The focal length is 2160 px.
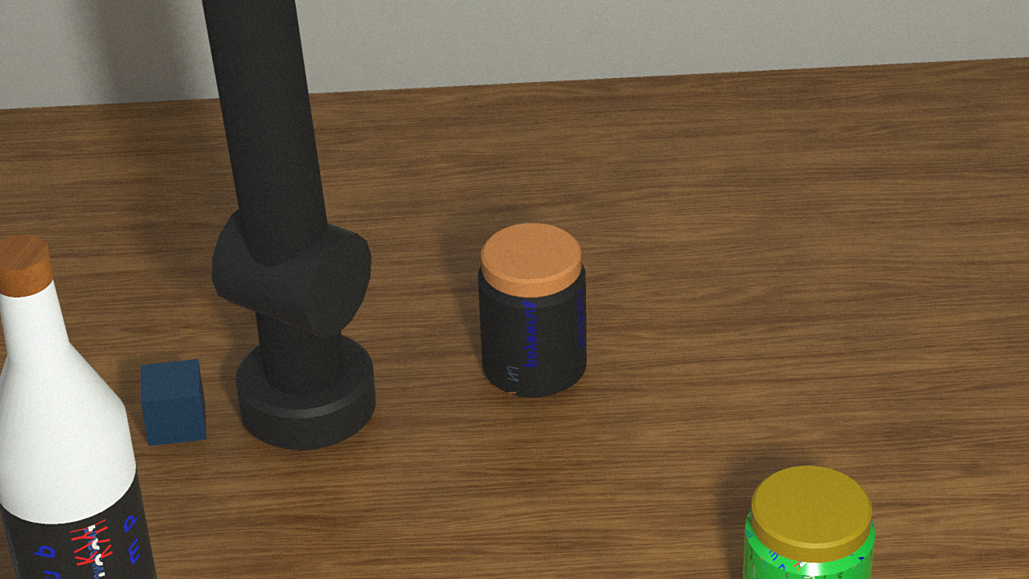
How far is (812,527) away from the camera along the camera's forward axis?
1200 mm

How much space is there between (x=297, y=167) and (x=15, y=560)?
28.6 centimetres

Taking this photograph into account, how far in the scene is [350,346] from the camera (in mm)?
1437

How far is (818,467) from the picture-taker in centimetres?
123.8

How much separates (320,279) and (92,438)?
241 millimetres

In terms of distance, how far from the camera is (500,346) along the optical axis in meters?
1.418

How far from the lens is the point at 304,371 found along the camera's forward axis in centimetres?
138.9

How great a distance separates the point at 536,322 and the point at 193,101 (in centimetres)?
47.7

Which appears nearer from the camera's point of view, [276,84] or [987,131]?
[276,84]

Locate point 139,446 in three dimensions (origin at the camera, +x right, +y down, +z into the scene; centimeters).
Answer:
(-24.6, 10.3, 141.7)

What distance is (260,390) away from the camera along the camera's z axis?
4.607 ft

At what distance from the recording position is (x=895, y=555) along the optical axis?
1317 millimetres

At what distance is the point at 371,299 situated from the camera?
153.4 cm

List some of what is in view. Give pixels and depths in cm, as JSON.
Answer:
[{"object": "jar", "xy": [809, 527], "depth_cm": 120.0}]

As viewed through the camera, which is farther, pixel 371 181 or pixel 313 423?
pixel 371 181

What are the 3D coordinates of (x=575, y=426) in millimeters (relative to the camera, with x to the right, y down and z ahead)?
(40, 90, 1420)

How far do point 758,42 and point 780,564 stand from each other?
645 millimetres

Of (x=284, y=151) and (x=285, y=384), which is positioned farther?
(x=285, y=384)
